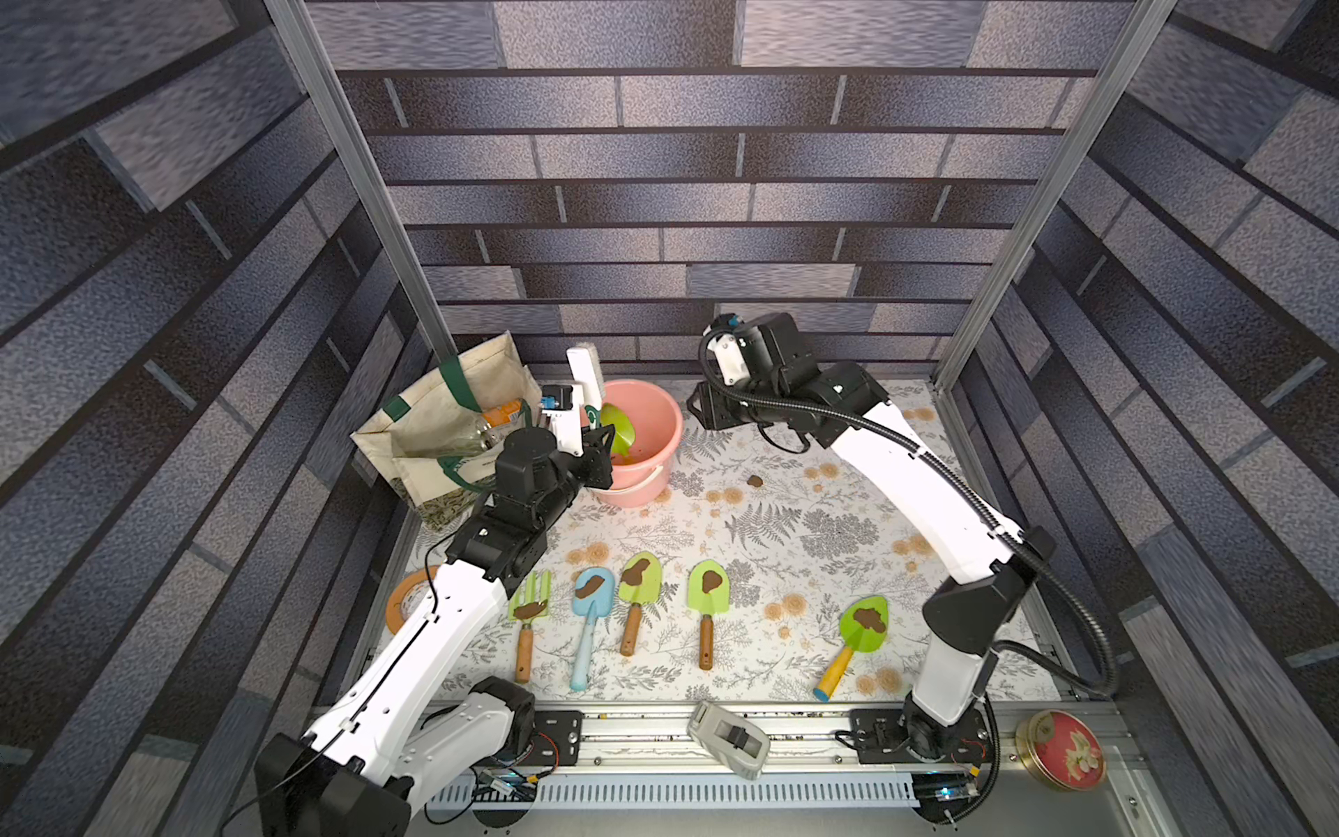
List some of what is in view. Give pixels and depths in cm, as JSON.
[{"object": "green trowel brown handle", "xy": [640, 580], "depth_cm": 91.1}, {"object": "blue trowel with soil", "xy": [593, 591], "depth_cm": 89.4}, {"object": "green shovel brown handle", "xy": [708, 584], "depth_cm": 90.9}]
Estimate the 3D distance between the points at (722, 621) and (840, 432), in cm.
50.0
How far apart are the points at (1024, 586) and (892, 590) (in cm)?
50.2
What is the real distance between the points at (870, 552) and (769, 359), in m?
0.566
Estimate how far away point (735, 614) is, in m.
0.879
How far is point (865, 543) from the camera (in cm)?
96.1
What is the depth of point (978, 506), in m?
0.468
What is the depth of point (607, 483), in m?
0.658
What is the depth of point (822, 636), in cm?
85.1
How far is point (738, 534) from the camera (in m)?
0.972
